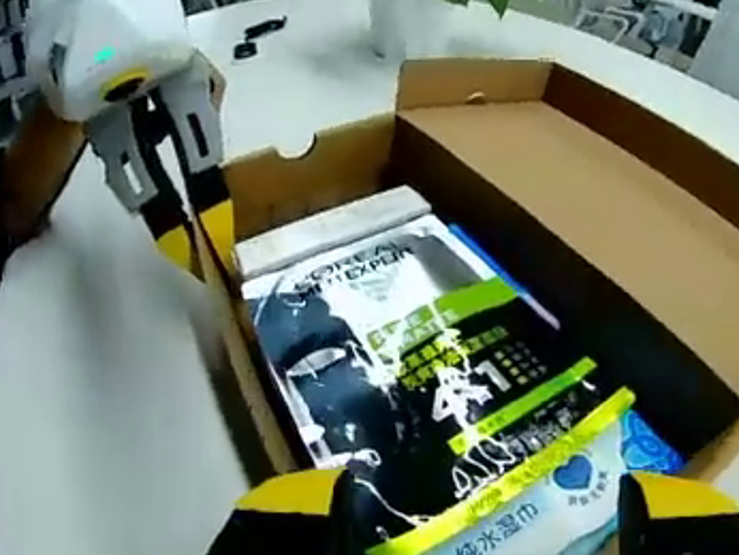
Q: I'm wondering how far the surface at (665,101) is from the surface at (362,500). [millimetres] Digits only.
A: 739
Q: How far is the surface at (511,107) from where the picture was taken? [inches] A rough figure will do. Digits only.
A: 13
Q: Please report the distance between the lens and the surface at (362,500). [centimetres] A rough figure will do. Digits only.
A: 14
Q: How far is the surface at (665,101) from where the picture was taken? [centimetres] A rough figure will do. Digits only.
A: 57
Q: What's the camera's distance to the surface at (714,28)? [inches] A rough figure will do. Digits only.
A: 26
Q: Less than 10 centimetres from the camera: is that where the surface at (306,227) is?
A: Nope
